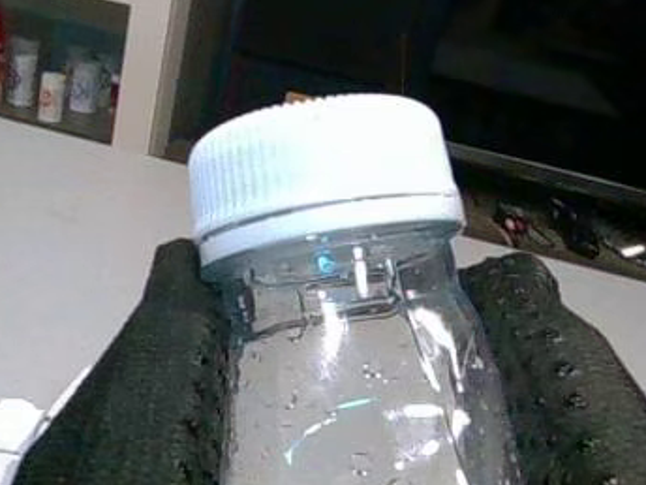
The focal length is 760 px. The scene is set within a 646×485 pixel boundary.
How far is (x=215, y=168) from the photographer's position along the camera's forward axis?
0.283 ft

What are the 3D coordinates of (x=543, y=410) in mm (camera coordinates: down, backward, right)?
(16, -74, 21)

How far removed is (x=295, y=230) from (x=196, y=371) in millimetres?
18

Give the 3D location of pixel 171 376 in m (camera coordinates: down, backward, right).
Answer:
(0.013, -0.072, -0.014)

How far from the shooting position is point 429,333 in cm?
8.6

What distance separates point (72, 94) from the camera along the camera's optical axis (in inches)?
43.55

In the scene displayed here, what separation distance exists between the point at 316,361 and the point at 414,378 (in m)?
0.011

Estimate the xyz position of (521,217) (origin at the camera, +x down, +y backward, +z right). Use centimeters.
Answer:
(-3.7, -111.7, 28.6)

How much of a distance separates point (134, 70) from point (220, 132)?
1.011 metres

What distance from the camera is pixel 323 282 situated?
0.085m

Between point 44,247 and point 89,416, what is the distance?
461 mm

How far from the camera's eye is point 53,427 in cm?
6.8

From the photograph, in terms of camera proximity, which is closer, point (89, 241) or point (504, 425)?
point (504, 425)

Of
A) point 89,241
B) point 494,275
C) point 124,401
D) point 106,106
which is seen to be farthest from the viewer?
point 106,106

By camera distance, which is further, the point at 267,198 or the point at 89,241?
the point at 89,241

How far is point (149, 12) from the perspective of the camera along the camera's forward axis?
1.010 metres

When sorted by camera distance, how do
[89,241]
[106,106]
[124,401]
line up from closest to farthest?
[124,401]
[89,241]
[106,106]

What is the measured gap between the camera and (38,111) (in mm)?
1127

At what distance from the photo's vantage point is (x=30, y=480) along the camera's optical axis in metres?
0.064

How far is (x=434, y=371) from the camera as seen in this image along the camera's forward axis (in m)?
0.084

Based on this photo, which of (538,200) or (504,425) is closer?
(504,425)

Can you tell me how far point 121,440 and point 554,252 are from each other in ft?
3.383

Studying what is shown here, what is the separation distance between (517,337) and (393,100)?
2.9 centimetres
